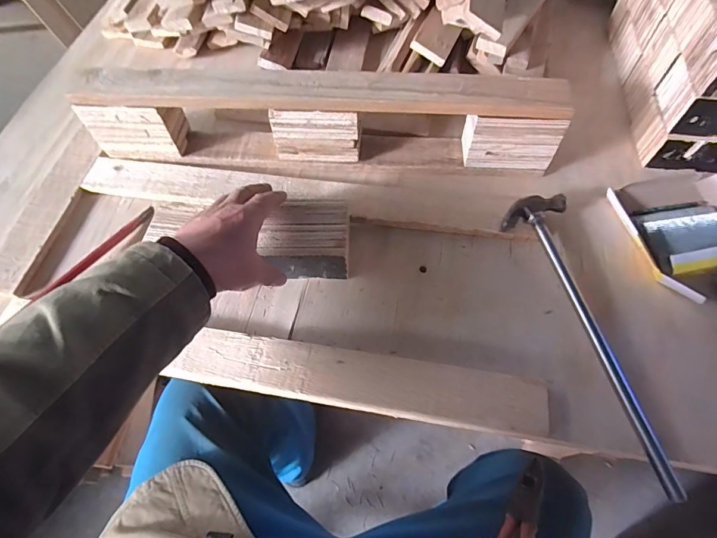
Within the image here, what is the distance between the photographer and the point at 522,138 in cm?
57.0

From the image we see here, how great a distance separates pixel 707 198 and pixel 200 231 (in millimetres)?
672

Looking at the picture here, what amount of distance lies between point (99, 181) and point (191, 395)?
353 mm

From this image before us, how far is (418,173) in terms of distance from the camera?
0.624 meters

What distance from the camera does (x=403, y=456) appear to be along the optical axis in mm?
1026

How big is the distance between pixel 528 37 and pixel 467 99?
0.252 metres

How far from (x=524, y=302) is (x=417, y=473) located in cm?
67.0

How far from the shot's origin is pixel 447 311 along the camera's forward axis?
1.721ft

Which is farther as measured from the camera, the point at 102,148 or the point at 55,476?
the point at 102,148

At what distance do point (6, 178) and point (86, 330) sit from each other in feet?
1.786

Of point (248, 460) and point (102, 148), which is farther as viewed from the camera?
point (102, 148)

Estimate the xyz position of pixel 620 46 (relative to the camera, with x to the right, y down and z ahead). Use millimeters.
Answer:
(469, -400, 746)

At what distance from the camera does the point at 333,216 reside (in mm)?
528

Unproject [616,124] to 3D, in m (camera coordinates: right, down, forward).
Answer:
(0.421, -0.236, 0.680)

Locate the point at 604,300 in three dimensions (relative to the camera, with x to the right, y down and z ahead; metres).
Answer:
(0.314, 0.040, 0.532)

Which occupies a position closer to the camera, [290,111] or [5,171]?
[290,111]

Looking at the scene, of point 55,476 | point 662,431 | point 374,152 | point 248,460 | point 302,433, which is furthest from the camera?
point 302,433

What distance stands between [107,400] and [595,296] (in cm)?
54.7

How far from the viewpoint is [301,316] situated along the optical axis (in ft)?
1.710

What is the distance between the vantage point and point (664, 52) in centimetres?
60.6

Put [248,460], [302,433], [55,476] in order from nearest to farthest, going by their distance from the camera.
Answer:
[55,476]
[248,460]
[302,433]

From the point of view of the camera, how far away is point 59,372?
0.293 m

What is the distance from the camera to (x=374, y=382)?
46.8 cm
